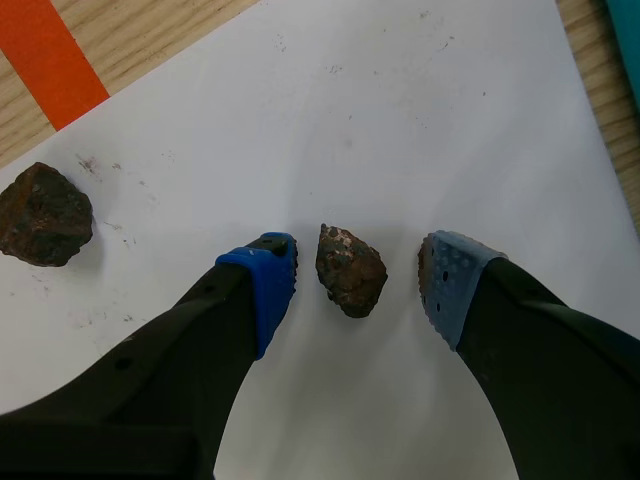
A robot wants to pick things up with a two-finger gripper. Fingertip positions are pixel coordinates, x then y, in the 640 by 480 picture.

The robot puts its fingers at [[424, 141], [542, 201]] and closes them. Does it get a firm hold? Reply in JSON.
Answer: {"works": false, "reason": "misses"}

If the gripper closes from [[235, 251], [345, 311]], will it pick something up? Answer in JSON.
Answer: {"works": false, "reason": "finger_hits_object"}

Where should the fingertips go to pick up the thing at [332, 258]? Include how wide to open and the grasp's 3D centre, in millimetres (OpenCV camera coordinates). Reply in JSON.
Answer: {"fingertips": [[296, 295], [407, 224]], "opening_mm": 40, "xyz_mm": [8, 4, 117]}

